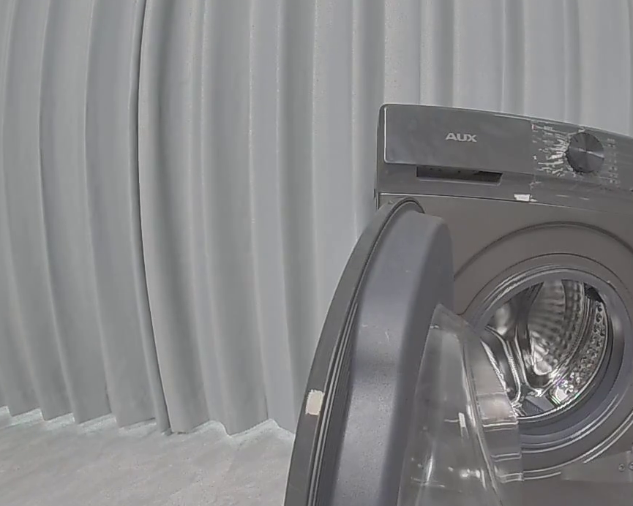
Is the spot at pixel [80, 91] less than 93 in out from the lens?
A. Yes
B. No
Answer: A
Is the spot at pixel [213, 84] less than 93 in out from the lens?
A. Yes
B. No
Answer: A
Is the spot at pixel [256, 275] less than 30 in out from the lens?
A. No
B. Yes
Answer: A
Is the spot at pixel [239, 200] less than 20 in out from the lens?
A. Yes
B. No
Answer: B
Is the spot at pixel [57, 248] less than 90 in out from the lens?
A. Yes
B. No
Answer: A
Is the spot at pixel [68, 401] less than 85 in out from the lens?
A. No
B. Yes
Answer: B
